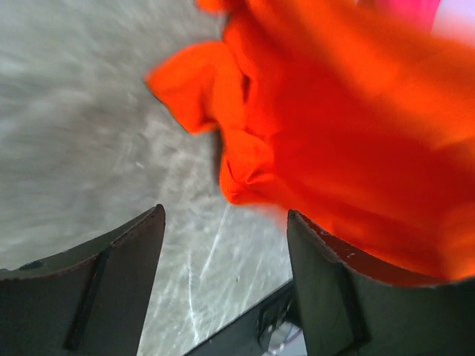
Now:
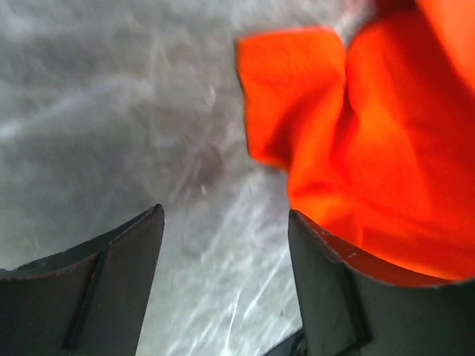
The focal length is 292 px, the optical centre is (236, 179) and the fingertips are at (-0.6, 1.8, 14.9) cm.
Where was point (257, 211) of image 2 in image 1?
[187, 183]
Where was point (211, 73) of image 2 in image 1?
[128, 84]
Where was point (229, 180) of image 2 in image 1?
[158, 158]
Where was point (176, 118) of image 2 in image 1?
[109, 114]
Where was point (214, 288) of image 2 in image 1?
[165, 247]
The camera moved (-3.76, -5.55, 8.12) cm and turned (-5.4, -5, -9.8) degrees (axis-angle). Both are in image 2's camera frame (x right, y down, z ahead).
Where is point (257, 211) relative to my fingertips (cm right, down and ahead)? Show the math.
Match in image 1: (187, 183)
Lens distortion: small
Corrected for the turn = (187, 183) rotated by (5.4, 5, 9.8) degrees = (215, 149)
Disparity in y = 149 - 211 = -62 px
Pixels from centre = 149 - 179 = -30 px
Depth = (focal length · move down - pixels from centre · move ahead) / disparity = (292 · (-5.55) - (-30) · 8.12) / (-62) = (-1620.6 - (-243.6)) / (-62) = -1377 / (-62) = 22.2 cm
Right of the camera = (x - centre x) · depth / focal length = (257 - 236) · 22.2 / 292 = 1.6 cm
Down from the camera = (y - centre y) · depth / focal length = (211 - 179) · 22.2 / 292 = 2.4 cm
Offset = (right, down, depth) - fingertips = (1.6, 2.4, 22.2) - (-0.6, 1.8, 14.9) = (2.2, 0.6, 7.3) cm
Is that point where the fingertips would close? no
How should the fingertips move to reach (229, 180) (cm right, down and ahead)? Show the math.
Match in image 1: (158, 158)
Lens distortion: small
Corrected for the turn = (158, 158) rotated by (5.4, 5, 9.8) degrees = (191, 120)
Disparity in y = 120 - 180 = -60 px
Pixels from centre = 120 - 179 = -59 px
Depth = (focal length · move down - pixels from centre · move ahead) / disparity = (292 · (-5.55) - (-59) · 8.12) / (-60) = (-1620.6 - (-479.08)) / (-60) = -1141.52 / (-60) = 19.0 cm
Right of the camera = (x - centre x) · depth / focal length = (229 - 236) · 19.0 / 292 = -0.5 cm
Down from the camera = (y - centre y) · depth / focal length = (180 - 179) · 19.0 / 292 = 0.1 cm
Offset = (right, down, depth) - fingertips = (-0.5, 0.1, 19.0) - (-0.6, 1.8, 14.9) = (0.1, -1.7, 4.1) cm
Is that point where the fingertips would close? no
